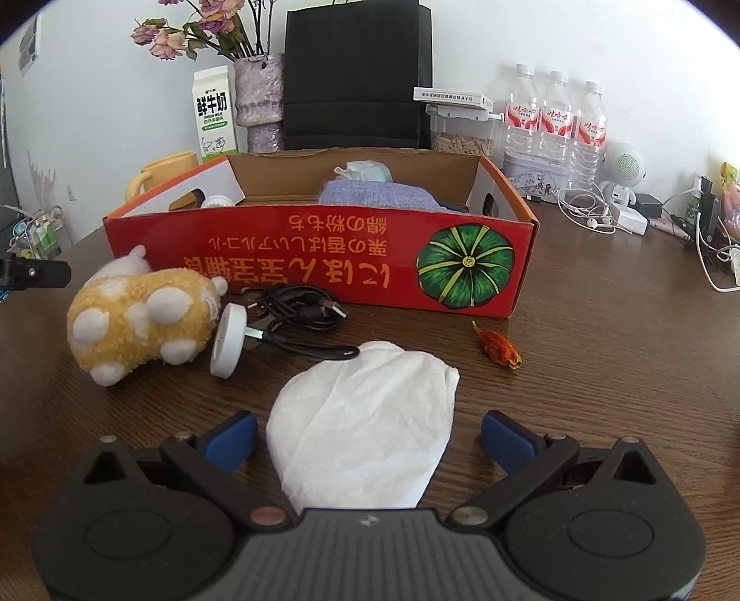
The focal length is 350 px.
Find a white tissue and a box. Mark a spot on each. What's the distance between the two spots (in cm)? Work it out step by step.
White tissue: pixel (358, 432), depth ≈ 12.7 cm
Box: pixel (391, 257), depth ≈ 20.3 cm
Difference in the image plane ≈ 8.5 cm
Depth difference = 20.3 − 12.7 = 7.6 cm
Distance = √(difference in the image plane² + depth difference²) = √(8.5² + 7.6²) = 11.4 cm
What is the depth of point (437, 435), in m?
0.130
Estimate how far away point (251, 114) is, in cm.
52.5
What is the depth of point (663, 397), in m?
0.160
